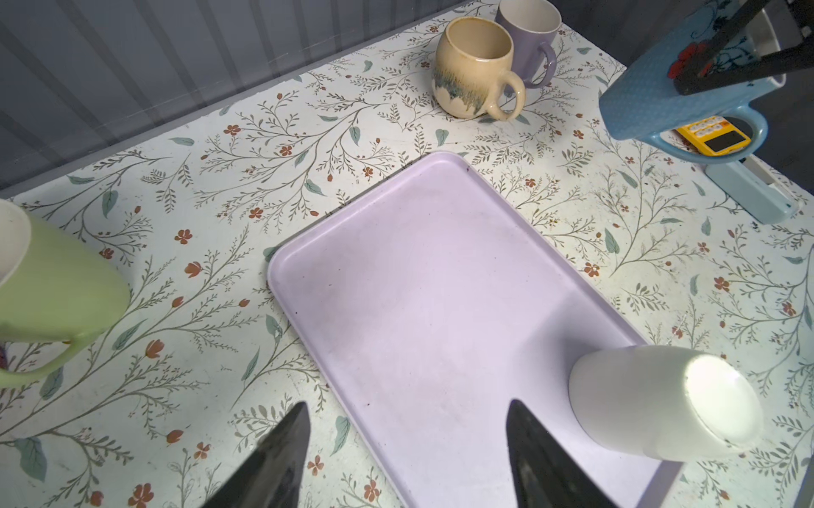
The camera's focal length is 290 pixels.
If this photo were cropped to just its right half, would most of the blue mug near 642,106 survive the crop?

yes

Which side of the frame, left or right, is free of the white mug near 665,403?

left

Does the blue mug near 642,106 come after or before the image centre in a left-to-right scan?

after

